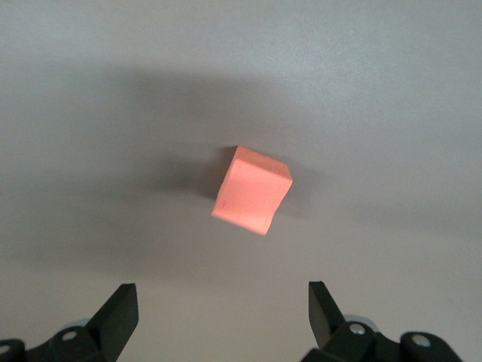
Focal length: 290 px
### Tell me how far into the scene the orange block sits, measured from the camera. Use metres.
0.286 meters

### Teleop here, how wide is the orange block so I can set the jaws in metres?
0.062 meters

